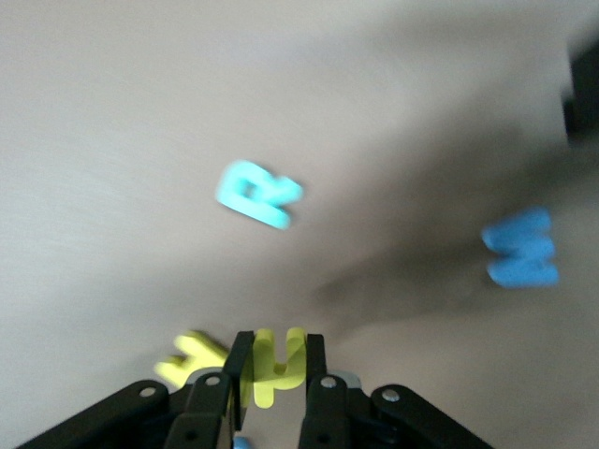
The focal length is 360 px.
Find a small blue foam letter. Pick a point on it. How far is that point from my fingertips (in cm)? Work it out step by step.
Where the fingertips would meet: at (279, 365), depth ~ 16.4 cm
Small blue foam letter: at (250, 191), depth ~ 18.8 cm
Forward = object depth - fingertip depth = 18.8 - 16.4 = 2.4 cm
Right of the fingertips ~ -1.7 cm
Down from the fingertips ~ -8.2 cm
Distance = sqrt(forward**2 + right**2 + down**2) = sqrt(2.4**2 + (-1.7)**2 + (-8.2)**2) = 8.7 cm
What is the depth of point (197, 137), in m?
0.186
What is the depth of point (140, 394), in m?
0.107
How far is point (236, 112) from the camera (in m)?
0.184
